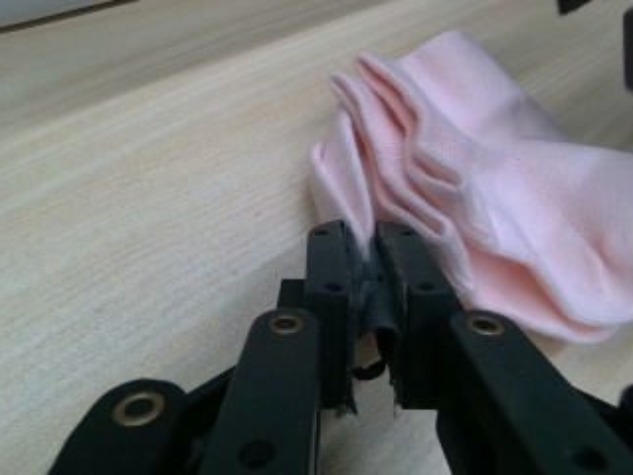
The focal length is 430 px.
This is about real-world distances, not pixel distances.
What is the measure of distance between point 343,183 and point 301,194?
0.030m

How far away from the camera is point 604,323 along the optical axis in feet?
0.311

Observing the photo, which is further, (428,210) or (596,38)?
(596,38)

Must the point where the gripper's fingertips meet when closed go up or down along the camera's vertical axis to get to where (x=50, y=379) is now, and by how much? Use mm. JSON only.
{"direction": "down", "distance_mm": 23}

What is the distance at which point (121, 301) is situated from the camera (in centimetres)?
10.3

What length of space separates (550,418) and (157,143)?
0.120m

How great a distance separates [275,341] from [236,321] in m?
0.045

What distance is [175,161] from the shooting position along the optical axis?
12.7 centimetres

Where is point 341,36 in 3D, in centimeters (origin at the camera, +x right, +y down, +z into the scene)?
(1.0, -8.2, 17.5)

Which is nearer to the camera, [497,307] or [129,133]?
[497,307]

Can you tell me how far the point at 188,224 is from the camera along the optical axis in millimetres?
117

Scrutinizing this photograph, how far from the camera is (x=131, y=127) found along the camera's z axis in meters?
0.131

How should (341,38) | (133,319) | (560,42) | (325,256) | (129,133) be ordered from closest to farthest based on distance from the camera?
(325,256), (133,319), (129,133), (341,38), (560,42)

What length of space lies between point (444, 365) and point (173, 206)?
83 millimetres

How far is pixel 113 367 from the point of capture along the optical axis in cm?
9.5

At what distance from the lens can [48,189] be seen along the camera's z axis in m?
0.115

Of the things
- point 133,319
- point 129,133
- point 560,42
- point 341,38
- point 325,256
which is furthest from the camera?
point 560,42

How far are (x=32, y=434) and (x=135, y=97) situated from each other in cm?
9.8

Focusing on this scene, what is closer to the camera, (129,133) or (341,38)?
(129,133)

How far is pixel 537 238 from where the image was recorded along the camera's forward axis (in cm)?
10.1

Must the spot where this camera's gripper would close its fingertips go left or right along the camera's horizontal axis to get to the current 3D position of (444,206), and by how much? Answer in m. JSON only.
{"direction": "right", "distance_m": 0.018}

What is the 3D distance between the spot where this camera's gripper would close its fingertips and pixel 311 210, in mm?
24

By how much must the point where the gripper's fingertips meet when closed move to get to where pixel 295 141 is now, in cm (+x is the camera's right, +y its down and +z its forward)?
(-1.8, -3.9, 2.6)

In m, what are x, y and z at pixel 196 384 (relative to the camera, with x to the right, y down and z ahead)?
(-0.027, 0.033, 0.097)

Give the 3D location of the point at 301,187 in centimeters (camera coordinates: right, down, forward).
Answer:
(-0.4, -1.5, 13.1)

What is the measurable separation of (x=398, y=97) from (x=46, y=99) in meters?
0.105

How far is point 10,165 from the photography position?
116mm
